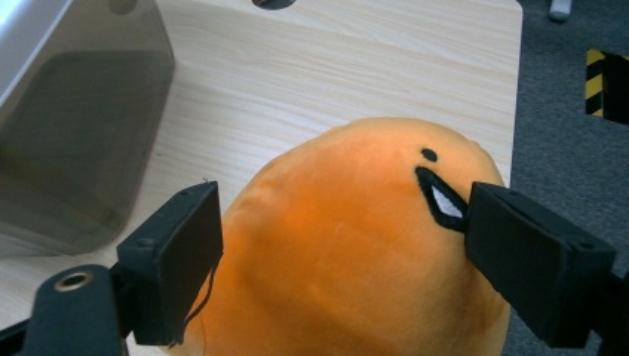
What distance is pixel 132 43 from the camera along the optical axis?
0.694 ft

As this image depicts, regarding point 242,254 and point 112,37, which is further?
point 112,37

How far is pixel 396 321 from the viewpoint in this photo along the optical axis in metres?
0.09

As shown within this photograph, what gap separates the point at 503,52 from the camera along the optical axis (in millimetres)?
294

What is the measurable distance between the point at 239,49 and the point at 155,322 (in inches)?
11.05

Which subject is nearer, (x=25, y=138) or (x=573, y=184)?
(x=25, y=138)

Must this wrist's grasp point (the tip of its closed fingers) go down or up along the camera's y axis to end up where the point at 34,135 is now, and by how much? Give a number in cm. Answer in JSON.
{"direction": "up", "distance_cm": 2.5}

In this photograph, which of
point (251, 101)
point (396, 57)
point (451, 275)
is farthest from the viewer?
point (396, 57)

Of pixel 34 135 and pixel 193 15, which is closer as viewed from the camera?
pixel 34 135

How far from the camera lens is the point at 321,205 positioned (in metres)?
0.10

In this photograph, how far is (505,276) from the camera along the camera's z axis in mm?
76

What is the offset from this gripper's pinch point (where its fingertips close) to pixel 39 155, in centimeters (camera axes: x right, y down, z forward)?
(-12.9, -1.7, 2.8)

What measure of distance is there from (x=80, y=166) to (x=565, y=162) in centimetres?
119.2

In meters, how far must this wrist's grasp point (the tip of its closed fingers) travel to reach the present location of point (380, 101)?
0.17

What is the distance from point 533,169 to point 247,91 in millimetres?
988

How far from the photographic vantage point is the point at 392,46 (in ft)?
0.98

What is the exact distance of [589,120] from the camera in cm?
104.2

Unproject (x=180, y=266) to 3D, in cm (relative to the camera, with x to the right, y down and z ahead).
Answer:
(-2.9, 1.9, 7.0)

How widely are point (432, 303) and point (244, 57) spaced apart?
271mm

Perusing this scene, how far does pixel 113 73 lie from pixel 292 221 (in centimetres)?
16.4

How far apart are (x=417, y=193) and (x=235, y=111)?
0.20 meters

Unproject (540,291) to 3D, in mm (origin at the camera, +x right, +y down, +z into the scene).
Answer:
(46, 23, 65)

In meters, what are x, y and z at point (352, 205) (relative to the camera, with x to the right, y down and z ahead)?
(0.011, 0.008, 0.097)

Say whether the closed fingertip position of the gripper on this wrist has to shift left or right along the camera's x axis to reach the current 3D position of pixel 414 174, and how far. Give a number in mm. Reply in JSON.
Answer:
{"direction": "right", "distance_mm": 22}

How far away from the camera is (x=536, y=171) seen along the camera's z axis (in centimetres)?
95.4

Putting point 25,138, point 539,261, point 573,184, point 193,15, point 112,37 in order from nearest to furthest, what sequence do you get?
point 539,261 < point 25,138 < point 112,37 < point 193,15 < point 573,184

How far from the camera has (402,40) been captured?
0.30m
